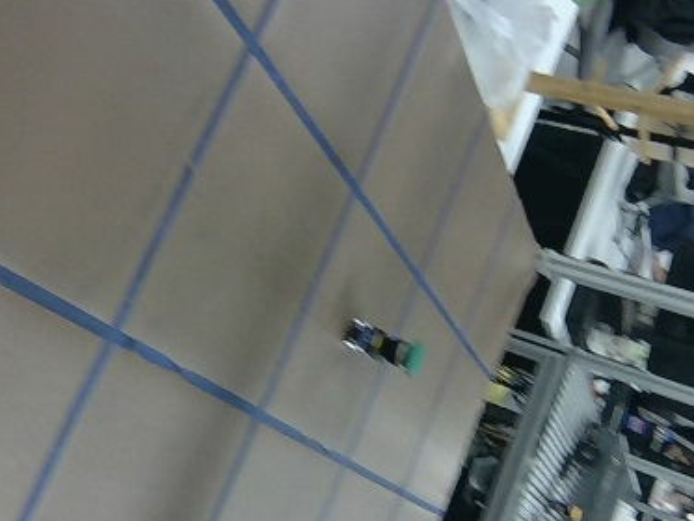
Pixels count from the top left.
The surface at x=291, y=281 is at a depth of 799 mm.
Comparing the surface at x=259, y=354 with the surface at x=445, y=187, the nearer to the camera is the surface at x=259, y=354.
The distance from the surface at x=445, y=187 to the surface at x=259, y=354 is 380 mm.
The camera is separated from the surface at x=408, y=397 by 1152 mm.
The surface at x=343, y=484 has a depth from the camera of 1039 mm.
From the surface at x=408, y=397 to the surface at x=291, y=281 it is 411 mm.
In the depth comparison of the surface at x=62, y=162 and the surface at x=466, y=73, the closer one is the surface at x=62, y=162.
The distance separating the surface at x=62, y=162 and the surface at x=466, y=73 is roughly 602 mm.
